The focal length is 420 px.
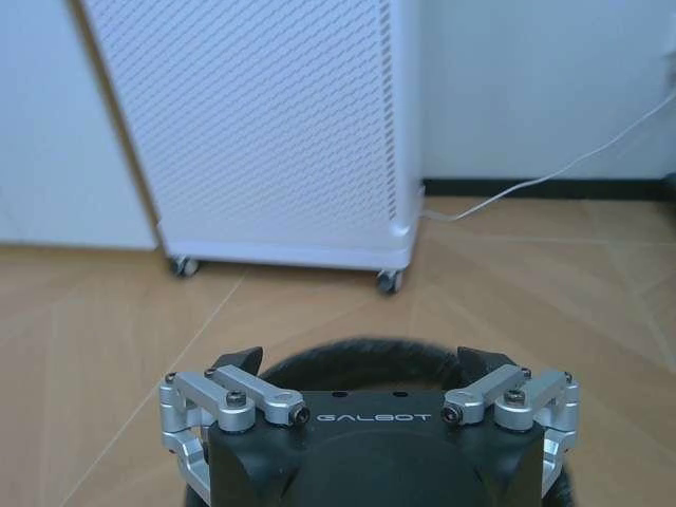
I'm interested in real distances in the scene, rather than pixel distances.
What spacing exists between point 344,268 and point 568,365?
434 millimetres

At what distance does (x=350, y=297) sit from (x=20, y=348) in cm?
66.1

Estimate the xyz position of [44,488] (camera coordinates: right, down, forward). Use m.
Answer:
(-0.396, 0.307, 0.553)

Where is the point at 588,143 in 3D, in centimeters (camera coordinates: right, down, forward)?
(63.4, -29.7, 105.2)

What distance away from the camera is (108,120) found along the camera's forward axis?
2.640 ft

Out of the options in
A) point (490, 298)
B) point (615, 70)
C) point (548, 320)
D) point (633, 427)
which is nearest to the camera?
point (633, 427)

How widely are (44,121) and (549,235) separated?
1138mm

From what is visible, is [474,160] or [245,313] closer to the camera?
[245,313]

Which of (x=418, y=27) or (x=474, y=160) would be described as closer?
(x=418, y=27)

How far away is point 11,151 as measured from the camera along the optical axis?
90.5cm

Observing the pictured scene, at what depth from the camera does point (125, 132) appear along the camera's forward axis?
2.700 ft

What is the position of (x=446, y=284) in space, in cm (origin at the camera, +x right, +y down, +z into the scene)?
(22.1, 5.2, 86.6)

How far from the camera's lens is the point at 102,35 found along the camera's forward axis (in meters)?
0.722

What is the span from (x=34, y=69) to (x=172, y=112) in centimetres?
28.5

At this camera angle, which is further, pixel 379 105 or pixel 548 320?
pixel 548 320

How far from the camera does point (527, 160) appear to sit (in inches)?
43.93

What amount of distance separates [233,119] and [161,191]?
25.3cm

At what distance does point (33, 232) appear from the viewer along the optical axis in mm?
1028

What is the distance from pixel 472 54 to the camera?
101.7cm

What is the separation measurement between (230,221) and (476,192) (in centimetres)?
70.7

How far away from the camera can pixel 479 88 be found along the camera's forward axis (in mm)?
1054

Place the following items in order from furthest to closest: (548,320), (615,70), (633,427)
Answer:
(615,70) > (548,320) > (633,427)

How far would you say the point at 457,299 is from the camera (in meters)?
0.822
